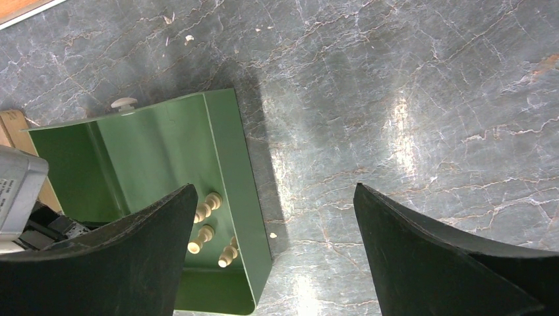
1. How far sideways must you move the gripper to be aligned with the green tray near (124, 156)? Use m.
left 0.164 metres
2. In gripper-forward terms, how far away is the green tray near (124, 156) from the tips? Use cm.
11.8 centimetres
